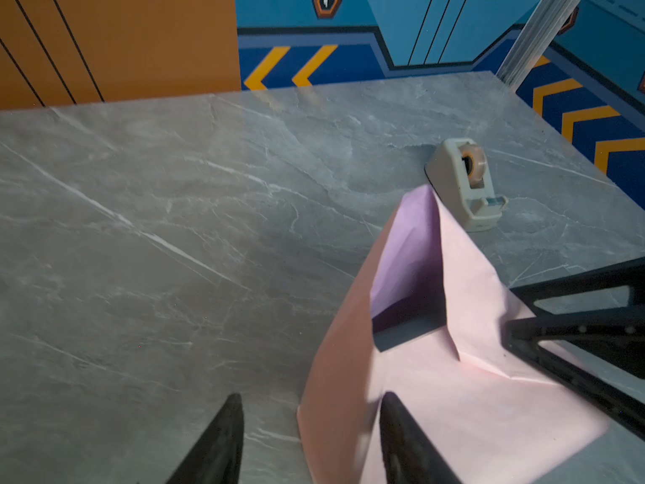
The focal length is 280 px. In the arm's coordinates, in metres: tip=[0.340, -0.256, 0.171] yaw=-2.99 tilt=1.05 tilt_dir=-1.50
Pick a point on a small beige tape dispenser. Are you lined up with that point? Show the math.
Small beige tape dispenser: at (456, 169)
Spot straight below the gripper: (281, 433)
Offset right in the image: about 0.206 m
Offset up in the image: about 0.268 m
Image right, in the arm's axes = (cos(yaw), sin(yaw)) = (cos(-2.99), sin(-2.99)) = (-0.989, -0.151)
Image up, in the arm's axes = (-sin(yaw), cos(yaw)) = (0.151, -0.989)
Move = offset right * image right + offset up * image up = 0.206 * (-0.989, -0.151) + 0.268 * (0.151, -0.989) = (-0.163, -0.296) m
Goal = tip + move = (0.340, -0.256) + (-0.163, -0.296) = (0.177, -0.552) m
Distance to move = sqrt((-0.163)^2 + (-0.296)^2) = 0.338 m
Lined up (within 0.02 m)? 0.338 >= 0.02, so no
